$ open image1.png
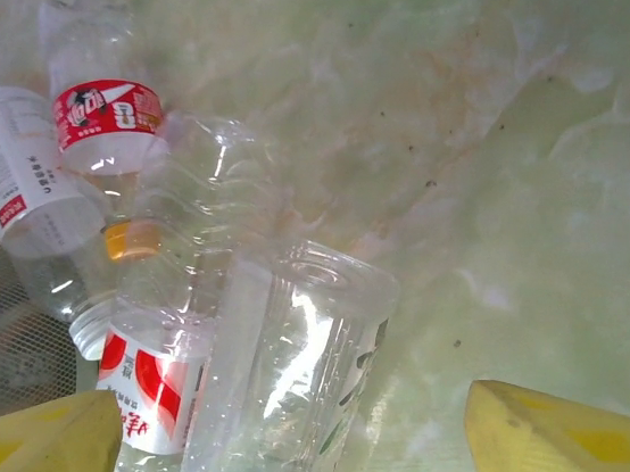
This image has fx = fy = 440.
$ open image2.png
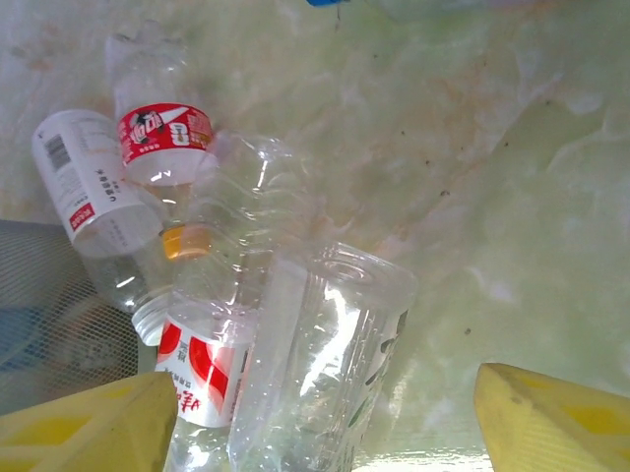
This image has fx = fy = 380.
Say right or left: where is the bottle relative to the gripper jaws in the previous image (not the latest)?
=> left
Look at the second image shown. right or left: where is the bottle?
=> left
